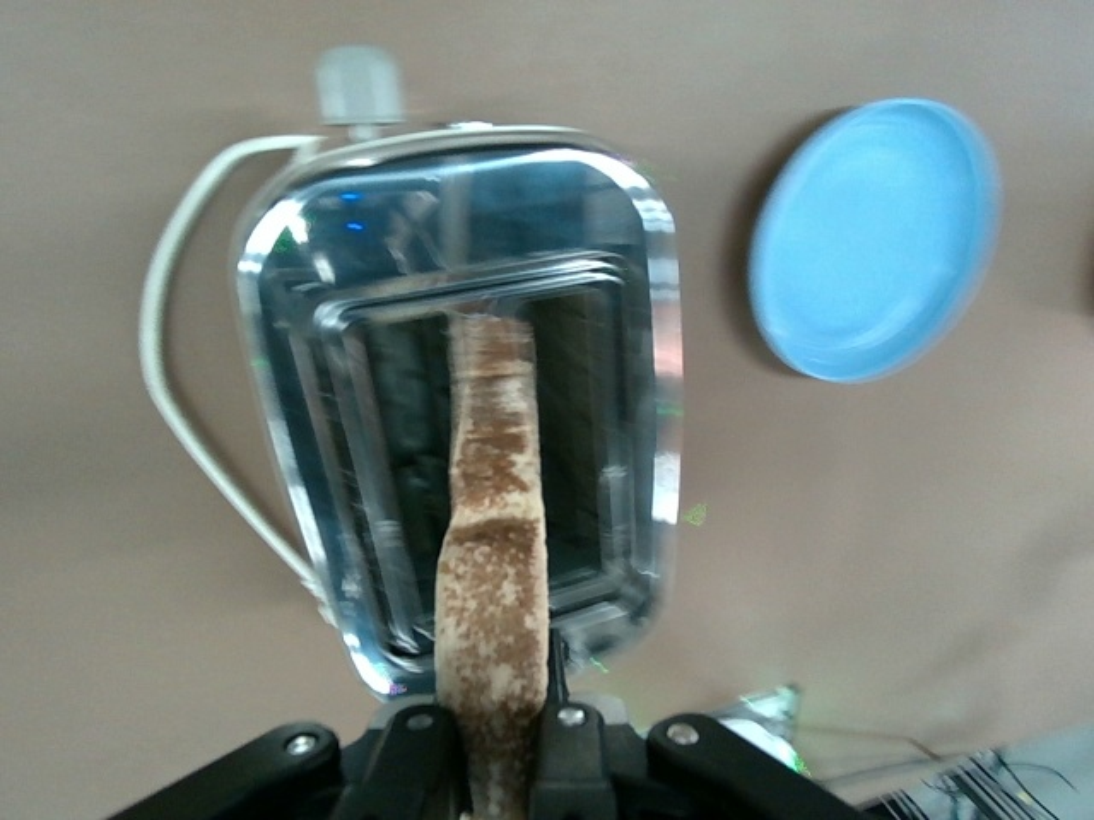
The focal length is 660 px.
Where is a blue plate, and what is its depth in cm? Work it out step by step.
Location: (879, 217)
Edges: (818, 377), (928, 101)
Apparent size = √((928 − 818)² + (377 − 101)²) = 297 px
True size ≈ 19.7 cm
Distance = focal length × true size / apparent size = 660 × 19.7 / 297 = 43.8 cm
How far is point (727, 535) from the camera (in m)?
0.563
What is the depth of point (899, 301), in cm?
50.9
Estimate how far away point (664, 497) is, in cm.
29.7
